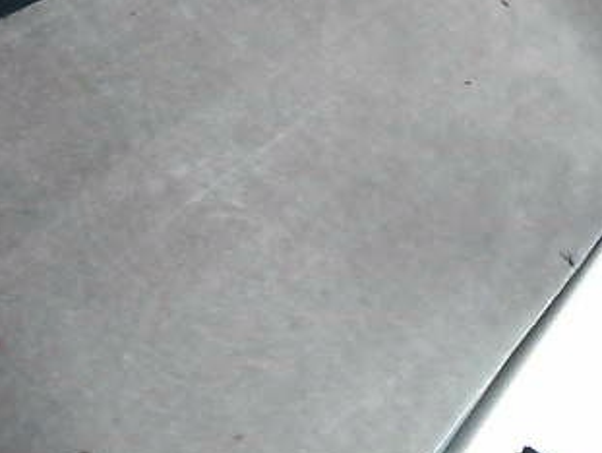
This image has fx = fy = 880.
<question>Quick one: depth of the point at (x=587, y=157)?
A. 19 inches B. 11 inches</question>
<answer>A.</answer>
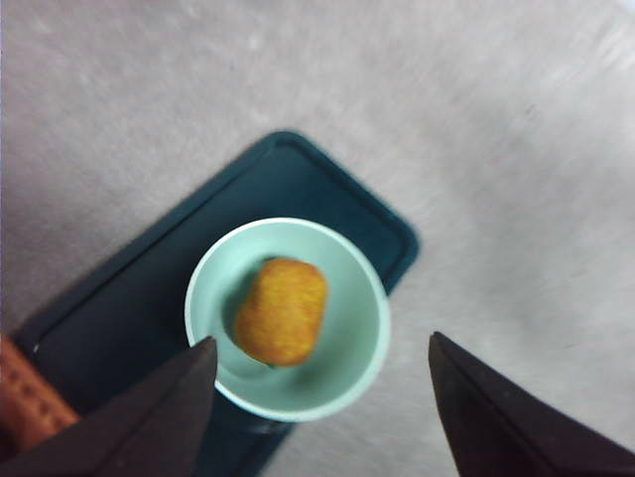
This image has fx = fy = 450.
<question>Quick one: depth of the point at (x=128, y=259)?
A. 42 inches B. 7 inches C. 12 inches D. 23 inches</question>
<answer>C.</answer>
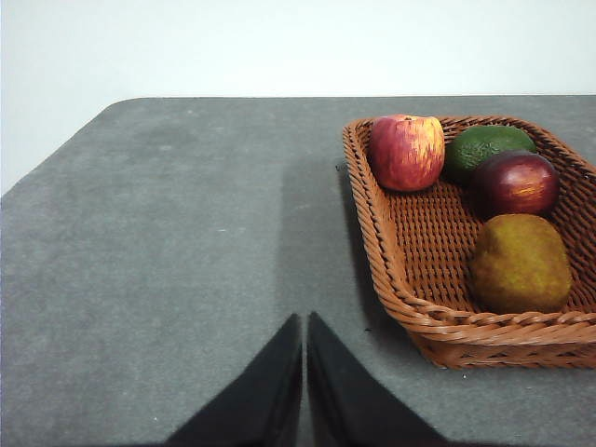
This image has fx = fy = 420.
<question>Quick one: depth of the point at (x=295, y=40)?
A. 53 inches B. 26 inches</question>
<answer>B.</answer>
